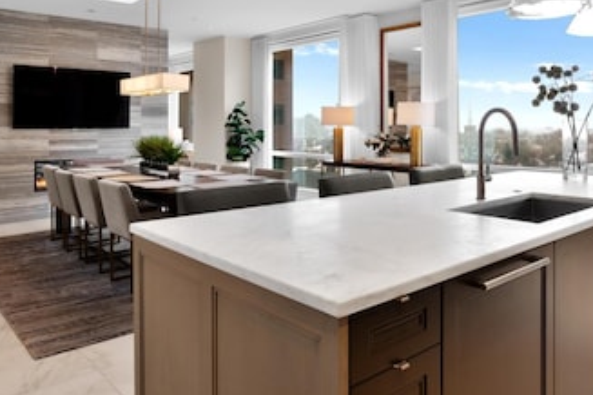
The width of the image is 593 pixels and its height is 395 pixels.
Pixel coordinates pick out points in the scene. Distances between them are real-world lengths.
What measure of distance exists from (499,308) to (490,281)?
20 cm

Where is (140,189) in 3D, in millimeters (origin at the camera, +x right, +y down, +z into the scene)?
(-1225, -92, 4458)

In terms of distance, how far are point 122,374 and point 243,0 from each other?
4.56 meters

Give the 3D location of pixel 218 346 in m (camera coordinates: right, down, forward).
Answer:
(-0.19, 0.38, 1.46)

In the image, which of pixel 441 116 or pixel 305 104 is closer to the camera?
pixel 441 116

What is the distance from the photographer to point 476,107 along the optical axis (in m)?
5.84

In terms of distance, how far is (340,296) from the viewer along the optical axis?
109 cm

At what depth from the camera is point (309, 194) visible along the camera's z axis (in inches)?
311

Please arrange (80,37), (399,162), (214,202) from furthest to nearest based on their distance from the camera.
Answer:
(80,37) > (399,162) > (214,202)

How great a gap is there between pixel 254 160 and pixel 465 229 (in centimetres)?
751

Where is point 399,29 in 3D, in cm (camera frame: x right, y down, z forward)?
(135, -218, 663)

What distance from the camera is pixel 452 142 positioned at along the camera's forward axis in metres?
5.85

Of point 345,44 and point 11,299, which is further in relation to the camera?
point 345,44

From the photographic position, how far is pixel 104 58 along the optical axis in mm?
7712

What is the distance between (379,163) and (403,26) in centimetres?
184

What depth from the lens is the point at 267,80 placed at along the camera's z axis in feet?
28.9

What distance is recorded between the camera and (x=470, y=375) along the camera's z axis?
4.64ft

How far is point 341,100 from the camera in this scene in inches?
285

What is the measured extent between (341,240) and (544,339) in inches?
28.1

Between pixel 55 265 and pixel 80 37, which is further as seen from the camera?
pixel 80 37

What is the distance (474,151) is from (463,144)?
18cm

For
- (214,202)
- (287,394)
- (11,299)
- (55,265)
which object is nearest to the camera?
(287,394)

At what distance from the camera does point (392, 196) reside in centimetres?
249
